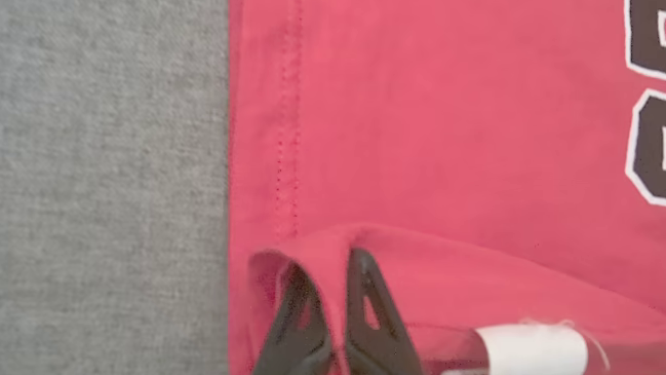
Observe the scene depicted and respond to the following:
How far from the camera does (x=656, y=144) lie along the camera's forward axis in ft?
0.605

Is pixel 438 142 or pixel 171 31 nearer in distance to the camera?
pixel 171 31

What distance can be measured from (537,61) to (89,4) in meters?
0.132

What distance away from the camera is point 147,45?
120 mm

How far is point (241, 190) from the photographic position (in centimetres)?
12.3

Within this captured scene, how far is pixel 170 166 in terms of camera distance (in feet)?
0.390

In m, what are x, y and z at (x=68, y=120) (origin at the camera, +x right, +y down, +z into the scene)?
(-0.058, -0.015, 0.111)

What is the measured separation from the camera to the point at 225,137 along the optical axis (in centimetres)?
12.5

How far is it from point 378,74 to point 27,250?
0.318ft

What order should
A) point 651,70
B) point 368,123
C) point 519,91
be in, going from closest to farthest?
point 368,123 < point 519,91 < point 651,70

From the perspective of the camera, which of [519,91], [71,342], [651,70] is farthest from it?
[651,70]

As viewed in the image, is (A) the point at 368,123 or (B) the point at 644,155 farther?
(B) the point at 644,155

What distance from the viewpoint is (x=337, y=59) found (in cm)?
13.7

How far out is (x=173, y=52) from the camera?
0.122 meters

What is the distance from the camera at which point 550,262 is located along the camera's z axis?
0.161 meters

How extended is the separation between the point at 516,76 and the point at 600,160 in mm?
44

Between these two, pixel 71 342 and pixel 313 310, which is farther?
pixel 71 342

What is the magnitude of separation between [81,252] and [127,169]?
2.1cm

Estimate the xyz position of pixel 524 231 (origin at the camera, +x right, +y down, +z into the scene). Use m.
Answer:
(0.061, 0.014, 0.157)

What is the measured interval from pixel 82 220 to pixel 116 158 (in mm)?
16

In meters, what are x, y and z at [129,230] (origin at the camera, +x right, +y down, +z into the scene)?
(-0.046, 0.010, 0.114)

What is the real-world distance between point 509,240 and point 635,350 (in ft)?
0.193

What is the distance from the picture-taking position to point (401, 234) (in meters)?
0.129
